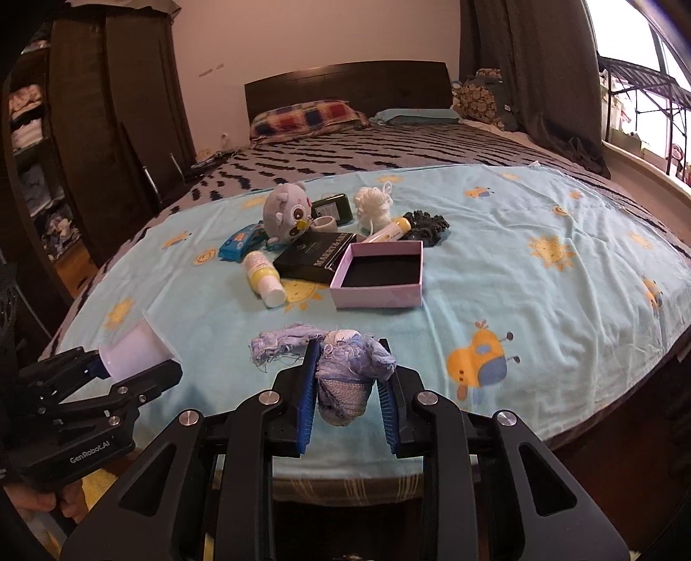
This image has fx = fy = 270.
The black scrunchie at x=428, y=225 appears at a camera distance of 0.305 m.
The bed at x=540, y=276 lies at roughly 0.212 m from the camera.
The point at x=127, y=362 has a depth from the camera of 0.119 m.
The distance of the black scrunchie at x=428, y=225 from the grey plush owl at x=287, y=214 is about 0.168 m.
Taking depth into account, the black box at x=315, y=257 and the open pink box at x=380, y=298 are 0.093 m apart.
In the depth comparison of the frayed bluish rag at x=346, y=367 and the open pink box at x=380, y=298, the closer one is the frayed bluish rag.
